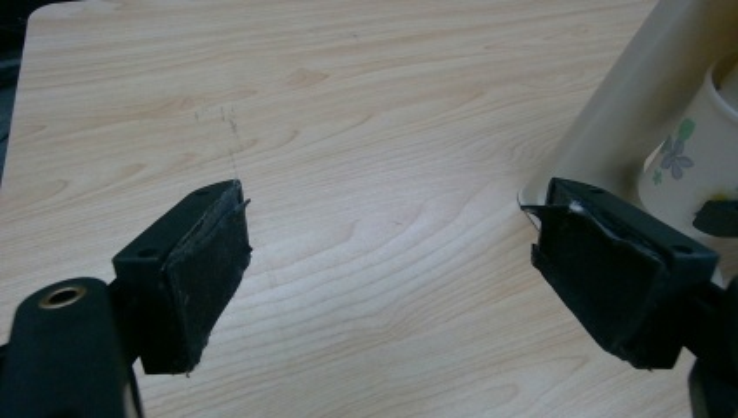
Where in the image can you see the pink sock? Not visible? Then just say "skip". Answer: skip
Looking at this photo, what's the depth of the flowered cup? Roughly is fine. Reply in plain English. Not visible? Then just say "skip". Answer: The scene depth at the flowered cup is 8 inches.
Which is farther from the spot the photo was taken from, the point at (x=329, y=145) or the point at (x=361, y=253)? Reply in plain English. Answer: Of the point at (x=329, y=145) and the point at (x=361, y=253), the camera is farther from the point at (x=329, y=145).
